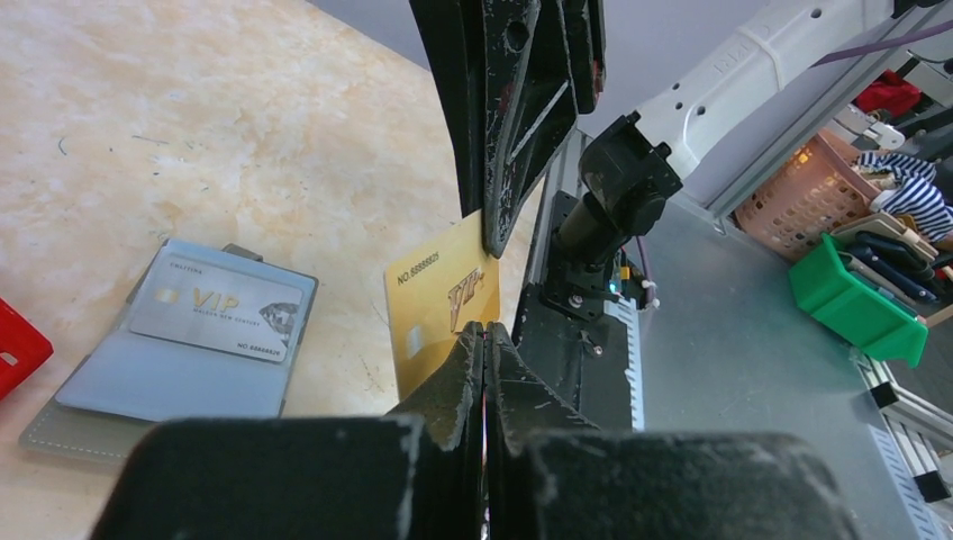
### If the gripper moved a little to the right in this view, would it get closer to the silver-grey credit card located at (207, 306)?
no

### In a sideways sweep starting at the far right edge of the camera view, does the gripper line up with the silver-grey credit card located at (207, 306) before or after its current spot?
after

### In a depth map coloured red for near and blue for far, would the silver-grey credit card located at (207, 306) be bluer than the gold card located at (442, 281)?
yes

